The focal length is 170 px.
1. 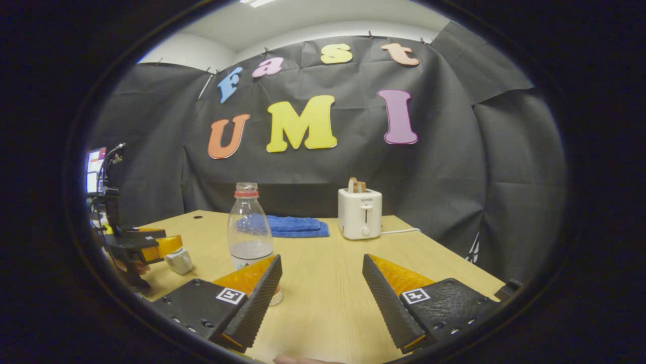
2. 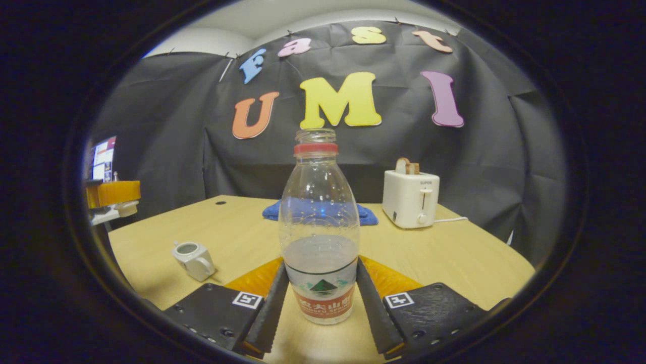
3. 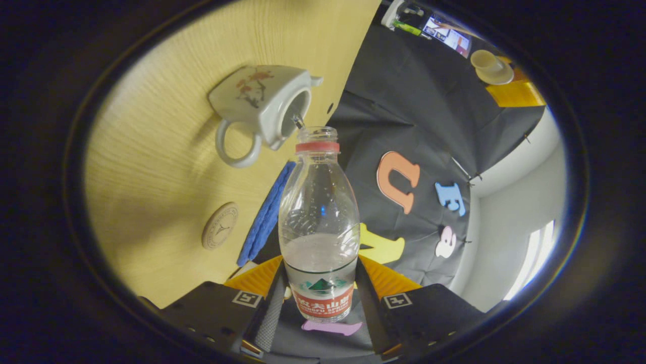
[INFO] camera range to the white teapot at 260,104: 0.09 m
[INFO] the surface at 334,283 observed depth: 0.10 m
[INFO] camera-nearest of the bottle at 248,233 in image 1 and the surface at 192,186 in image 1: the bottle at 248,233 in image 1
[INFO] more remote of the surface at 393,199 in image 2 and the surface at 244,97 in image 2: the surface at 244,97 in image 2
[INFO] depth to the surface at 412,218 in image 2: 0.38 m
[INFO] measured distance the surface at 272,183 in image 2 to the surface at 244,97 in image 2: 0.70 m
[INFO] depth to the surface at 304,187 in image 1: 0.72 m
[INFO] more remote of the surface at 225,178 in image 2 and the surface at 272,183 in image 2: the surface at 225,178 in image 2
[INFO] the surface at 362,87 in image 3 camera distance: 0.88 m
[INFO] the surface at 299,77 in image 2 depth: 0.67 m
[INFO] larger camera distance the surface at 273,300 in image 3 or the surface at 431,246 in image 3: the surface at 431,246 in image 3
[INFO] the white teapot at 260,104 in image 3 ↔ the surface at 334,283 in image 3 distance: 0.15 m
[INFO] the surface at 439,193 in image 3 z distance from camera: 0.91 m
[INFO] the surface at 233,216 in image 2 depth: 0.52 m
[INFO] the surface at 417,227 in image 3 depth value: 0.78 m
